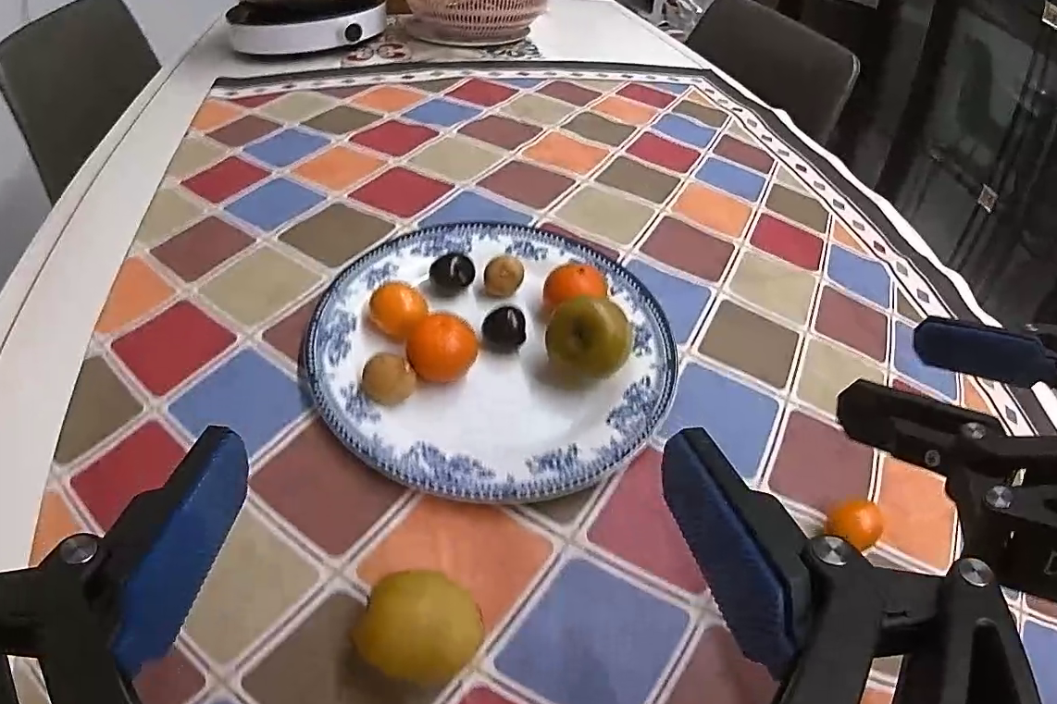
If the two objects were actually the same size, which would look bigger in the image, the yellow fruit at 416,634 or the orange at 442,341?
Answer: the yellow fruit
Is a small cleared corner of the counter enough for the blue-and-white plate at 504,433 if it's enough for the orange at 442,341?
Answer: no
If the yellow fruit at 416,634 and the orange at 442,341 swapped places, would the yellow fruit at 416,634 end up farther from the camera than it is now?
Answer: yes
